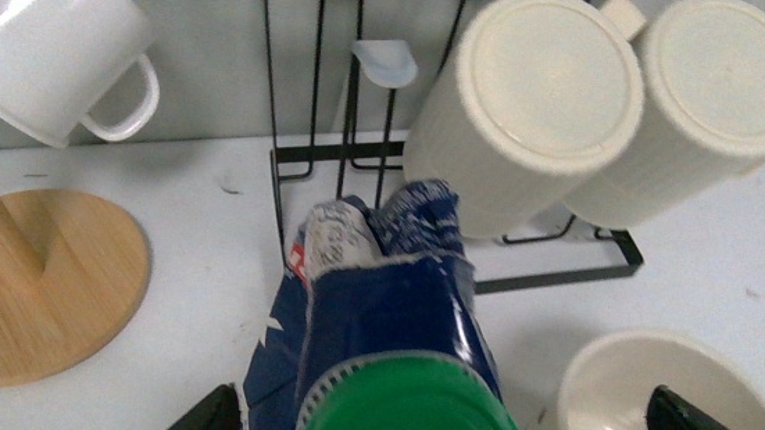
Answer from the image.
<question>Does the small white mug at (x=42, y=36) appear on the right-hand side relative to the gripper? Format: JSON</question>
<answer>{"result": false}</answer>
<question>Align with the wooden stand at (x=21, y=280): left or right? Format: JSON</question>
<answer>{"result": "left"}</answer>
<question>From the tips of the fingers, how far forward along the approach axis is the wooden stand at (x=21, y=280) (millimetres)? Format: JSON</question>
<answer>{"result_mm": 161}</answer>
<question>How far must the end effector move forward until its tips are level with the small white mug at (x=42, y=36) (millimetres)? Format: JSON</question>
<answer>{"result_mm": 134}</answer>
